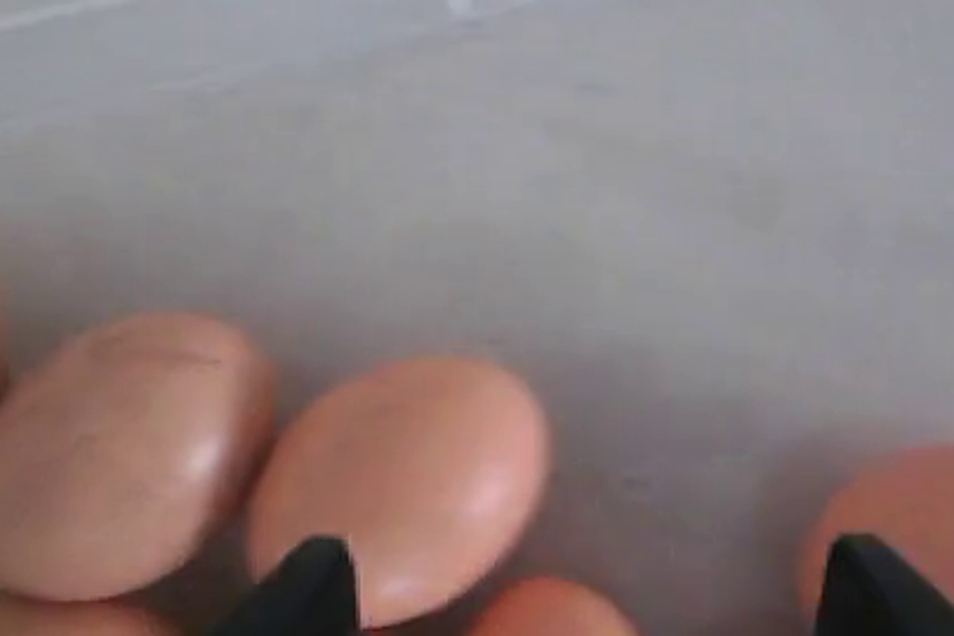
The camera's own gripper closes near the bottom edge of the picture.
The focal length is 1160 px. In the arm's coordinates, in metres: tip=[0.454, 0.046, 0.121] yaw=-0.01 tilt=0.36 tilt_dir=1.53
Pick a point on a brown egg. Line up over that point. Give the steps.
Brown egg: at (418, 462)
Spot straight below the gripper: (573, 467)
Gap right in the image ≈ -0.027 m
Gap up in the image ≈ 0.006 m
Image right, in the arm's axes = (cos(yaw), sin(yaw)) = (cos(-0.01), sin(-0.01)) = (1.000, -0.010)
Image up, in the arm's axes = (-sin(yaw), cos(yaw)) = (0.010, 1.000)
Move = gap right × image right + gap up × image up = -0.027 × (1.000, -0.010) + 0.006 × (0.010, 1.000) = (-0.027, 0.006) m
Target = tip + move = (0.454, 0.046) + (-0.027, 0.006) = (0.427, 0.052) m
Length of the move = √((-0.027)² + 0.006²) = 0.028 m
Lined up already (within 0.02 m)? 0.028 ≥ 0.02, so no
